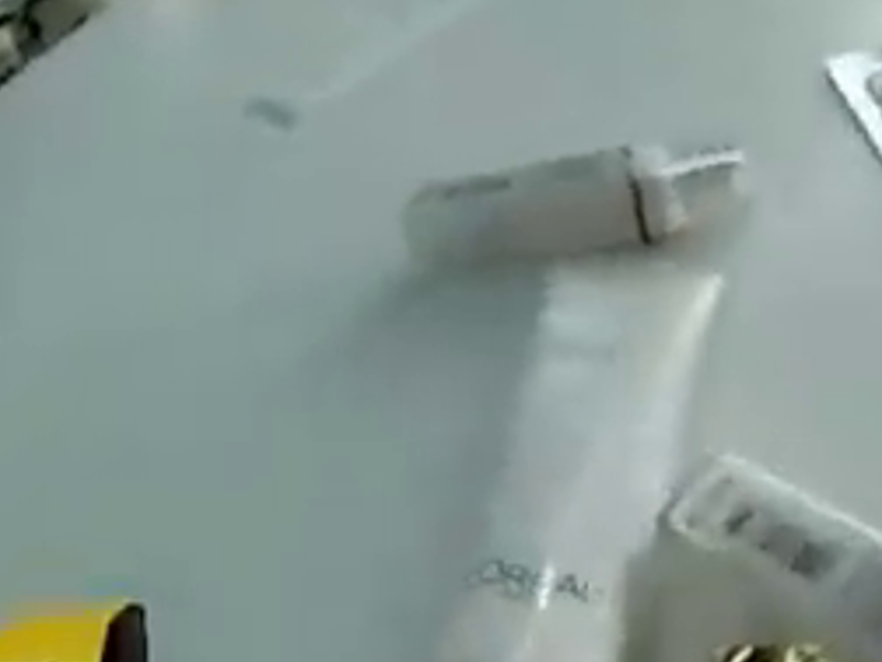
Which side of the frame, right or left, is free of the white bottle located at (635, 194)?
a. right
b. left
b. left
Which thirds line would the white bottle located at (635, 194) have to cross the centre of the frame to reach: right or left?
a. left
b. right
a. left
